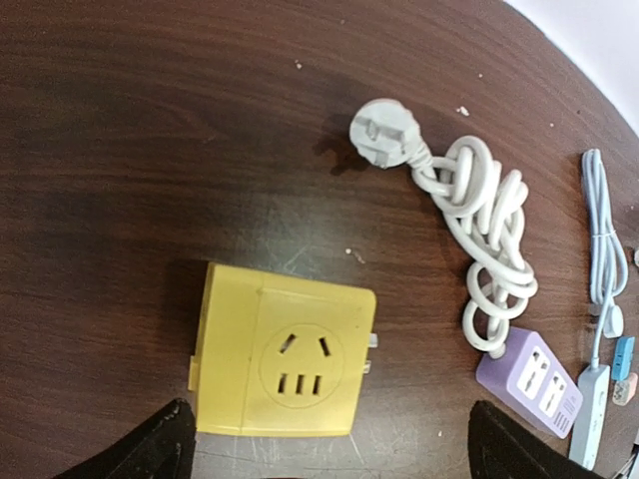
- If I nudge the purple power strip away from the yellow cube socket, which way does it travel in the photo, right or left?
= right
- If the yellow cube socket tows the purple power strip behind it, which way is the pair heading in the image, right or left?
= left
